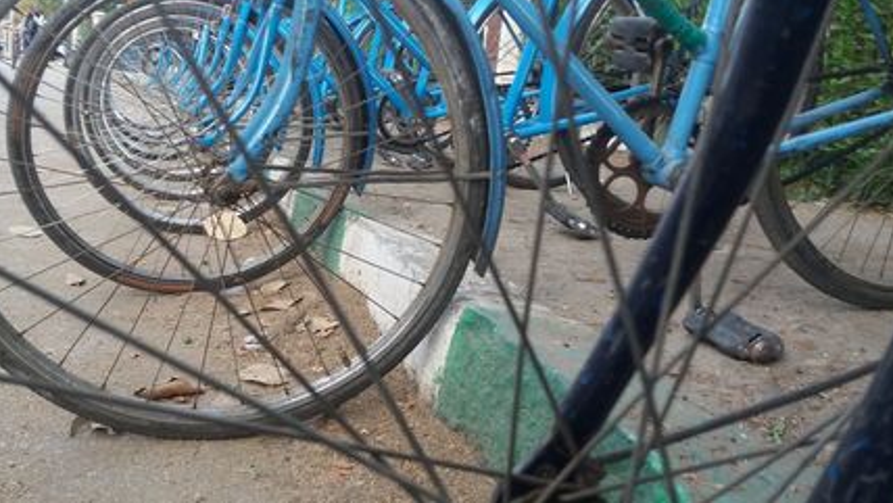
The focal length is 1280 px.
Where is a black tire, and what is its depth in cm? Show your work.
Position in the image: (157, 130)
Edges: (19, 76), (345, 197)
Apparent size = √((345 - 19)² + (197 - 76)²) = 348 px
True size ≈ 61.6 cm
Distance = focal length × true size / apparent size = 1280 × 61.6 / 348 = 226.6 cm
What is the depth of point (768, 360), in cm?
185.9
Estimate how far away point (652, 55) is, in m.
2.083
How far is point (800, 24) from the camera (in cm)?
110.2
